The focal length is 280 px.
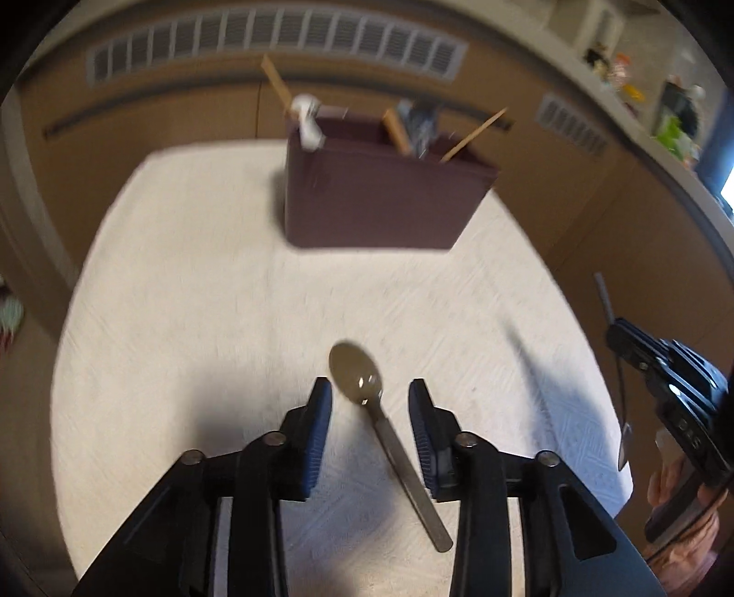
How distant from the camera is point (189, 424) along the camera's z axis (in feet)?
0.480

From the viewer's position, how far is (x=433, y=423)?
0.088 meters

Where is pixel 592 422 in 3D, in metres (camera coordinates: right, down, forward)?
(0.246, 0.123, 0.218)

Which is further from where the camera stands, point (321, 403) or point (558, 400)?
point (558, 400)

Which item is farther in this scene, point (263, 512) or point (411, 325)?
point (411, 325)

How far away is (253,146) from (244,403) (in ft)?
1.243

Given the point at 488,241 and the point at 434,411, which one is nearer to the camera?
the point at 434,411

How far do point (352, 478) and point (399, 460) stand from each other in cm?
3.3

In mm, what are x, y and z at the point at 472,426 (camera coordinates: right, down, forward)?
(80, 89, 193)

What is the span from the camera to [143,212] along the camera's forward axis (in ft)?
0.752

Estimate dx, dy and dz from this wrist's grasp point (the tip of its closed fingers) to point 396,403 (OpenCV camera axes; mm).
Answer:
(20, 31, 62)

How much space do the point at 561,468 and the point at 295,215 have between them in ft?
0.735

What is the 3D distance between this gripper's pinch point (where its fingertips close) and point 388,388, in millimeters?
72

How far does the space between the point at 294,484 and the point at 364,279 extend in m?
0.201

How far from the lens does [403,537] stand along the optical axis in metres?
0.138

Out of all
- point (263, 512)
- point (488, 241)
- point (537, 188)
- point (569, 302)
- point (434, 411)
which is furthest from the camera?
point (569, 302)

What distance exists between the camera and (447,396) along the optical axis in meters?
0.204

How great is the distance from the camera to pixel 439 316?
0.247 meters

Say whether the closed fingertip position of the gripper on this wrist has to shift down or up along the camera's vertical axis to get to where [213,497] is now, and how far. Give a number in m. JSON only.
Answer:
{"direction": "down", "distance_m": 0.019}

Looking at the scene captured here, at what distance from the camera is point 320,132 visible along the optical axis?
214 millimetres

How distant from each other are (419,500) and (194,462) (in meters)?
0.146

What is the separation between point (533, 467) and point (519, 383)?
182 millimetres

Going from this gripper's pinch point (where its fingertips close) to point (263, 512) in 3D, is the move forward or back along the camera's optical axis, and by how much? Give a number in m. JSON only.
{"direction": "back", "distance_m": 0.082}

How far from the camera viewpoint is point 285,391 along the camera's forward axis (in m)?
0.178

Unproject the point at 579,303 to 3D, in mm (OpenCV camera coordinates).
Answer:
(651, -23, 691)

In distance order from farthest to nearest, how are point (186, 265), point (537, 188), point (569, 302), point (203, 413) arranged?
point (569, 302), point (537, 188), point (186, 265), point (203, 413)

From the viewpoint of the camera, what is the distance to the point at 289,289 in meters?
0.225
